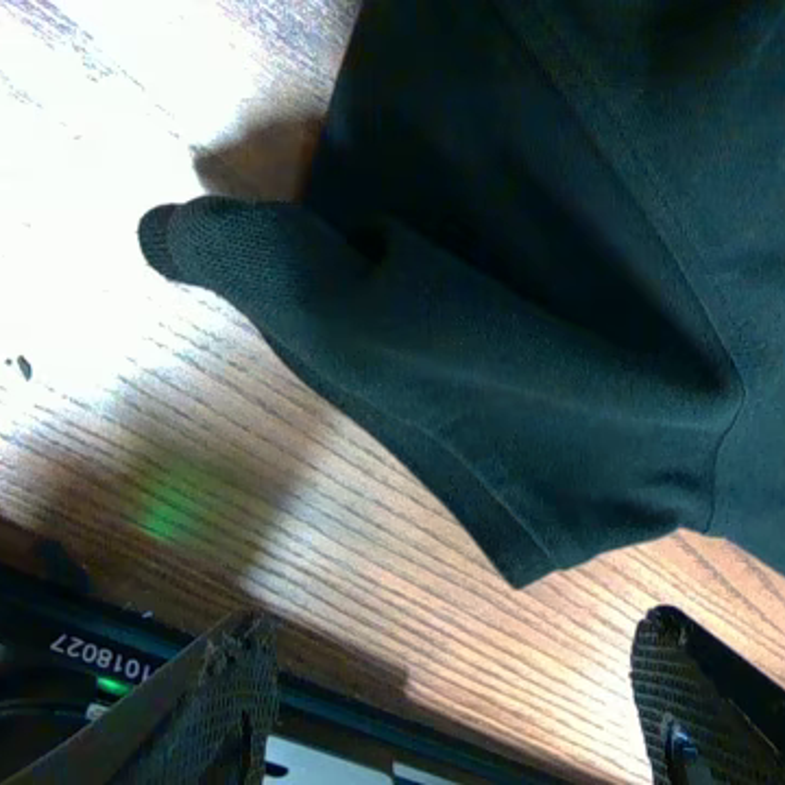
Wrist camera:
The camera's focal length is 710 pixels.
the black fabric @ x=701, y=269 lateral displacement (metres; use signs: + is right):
0.07
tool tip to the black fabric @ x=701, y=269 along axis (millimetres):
112
